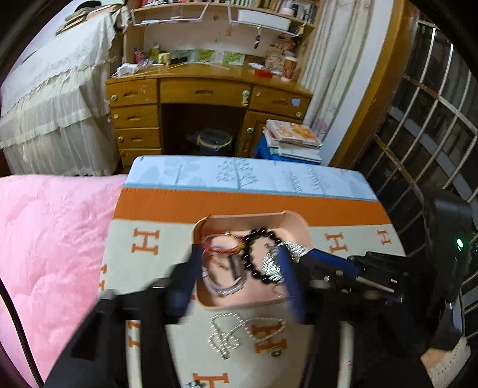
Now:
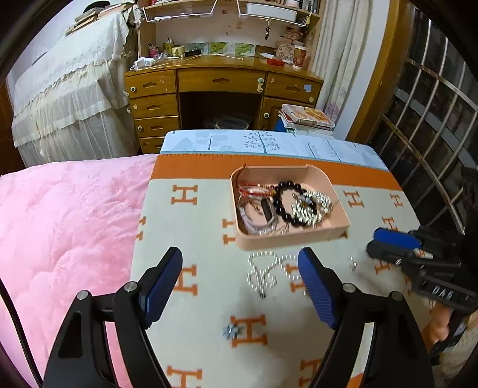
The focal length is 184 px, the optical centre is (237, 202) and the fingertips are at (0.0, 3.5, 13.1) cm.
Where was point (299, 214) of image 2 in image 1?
[270, 272]
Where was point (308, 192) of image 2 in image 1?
[283, 242]
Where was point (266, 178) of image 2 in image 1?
[235, 225]
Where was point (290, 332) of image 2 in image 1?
out of view
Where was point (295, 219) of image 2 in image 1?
[264, 277]
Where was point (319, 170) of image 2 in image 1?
[296, 216]
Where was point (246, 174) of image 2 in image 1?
[211, 223]
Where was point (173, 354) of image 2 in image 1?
out of view
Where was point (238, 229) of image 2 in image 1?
[198, 290]
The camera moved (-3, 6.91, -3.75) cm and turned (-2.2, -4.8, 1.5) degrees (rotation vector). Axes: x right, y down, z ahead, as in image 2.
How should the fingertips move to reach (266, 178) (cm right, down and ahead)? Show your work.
Same point in image 1: (235, 225)
Lens distortion: small
Without the rotation = (235, 225) rotated by (2.2, 4.8, -1.5) degrees = (251, 218)
Disparity in y = 218 − 178 = 40 px
Pixels from centre = 218 − 202 = 16 px
Depth = (focal length × move down − pixels from centre × move ahead) ÷ disparity = (184 × 6.91 − 16 × (-3.75)) ÷ 40 = (1271.44 − (-60)) ÷ 40 = 1331.44 ÷ 40 = 33.3 cm
Right of the camera ≈ 5.1 cm
Down from the camera ≈ -4.4 cm
Offset = (right, down, depth) − fingertips = (5.1, -4.4, 33.3) − (0.0, 3.5, 13.1) = (5.1, -7.9, 20.2) cm
Between the fingers? no
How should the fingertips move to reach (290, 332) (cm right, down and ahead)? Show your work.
Same point in image 1: out of view, so can't triangulate
Estimated depth ≈ 19.2 cm
Right of the camera ≈ 6.9 cm
Down from the camera ≈ 17.3 cm
Offset = (right, down, depth) − fingertips = (6.9, 17.3, 19.2) − (0.0, 3.5, 13.1) = (6.9, 13.8, 6.1) cm
Between the fingers? no
